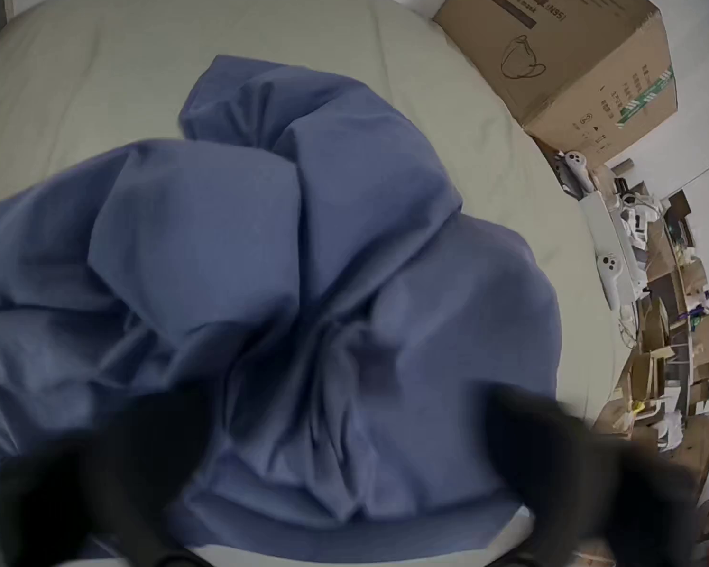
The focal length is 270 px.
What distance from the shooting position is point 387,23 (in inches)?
15.04

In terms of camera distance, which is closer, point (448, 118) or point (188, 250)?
point (188, 250)

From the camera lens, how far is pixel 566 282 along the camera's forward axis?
32.1cm

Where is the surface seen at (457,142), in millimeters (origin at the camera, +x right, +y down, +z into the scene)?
(130, -173, 288)

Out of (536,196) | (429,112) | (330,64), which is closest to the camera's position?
(330,64)

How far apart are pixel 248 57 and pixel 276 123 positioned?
15.3cm

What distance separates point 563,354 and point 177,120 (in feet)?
1.525

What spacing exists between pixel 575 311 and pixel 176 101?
0.535m

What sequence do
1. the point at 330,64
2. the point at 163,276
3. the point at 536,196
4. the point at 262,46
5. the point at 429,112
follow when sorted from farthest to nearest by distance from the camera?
the point at 536,196 > the point at 429,112 > the point at 330,64 > the point at 262,46 > the point at 163,276

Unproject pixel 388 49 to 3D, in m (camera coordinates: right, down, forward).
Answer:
(0.057, -0.370, 0.318)

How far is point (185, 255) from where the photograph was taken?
8.7 centimetres

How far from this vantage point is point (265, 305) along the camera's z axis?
10.1cm

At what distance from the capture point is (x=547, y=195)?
1.267 feet

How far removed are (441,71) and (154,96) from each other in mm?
466

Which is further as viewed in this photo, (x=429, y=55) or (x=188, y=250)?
(x=429, y=55)

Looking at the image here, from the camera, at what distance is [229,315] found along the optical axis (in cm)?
9.3

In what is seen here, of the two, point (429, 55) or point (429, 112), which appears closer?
point (429, 112)

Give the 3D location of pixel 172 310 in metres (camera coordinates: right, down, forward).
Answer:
(-0.069, 0.012, 0.088)

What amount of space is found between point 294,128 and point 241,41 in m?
0.220

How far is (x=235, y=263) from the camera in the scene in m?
0.094

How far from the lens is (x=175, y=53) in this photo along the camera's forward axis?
16.0cm

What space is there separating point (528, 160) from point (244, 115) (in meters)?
0.492

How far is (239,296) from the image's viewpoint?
95mm
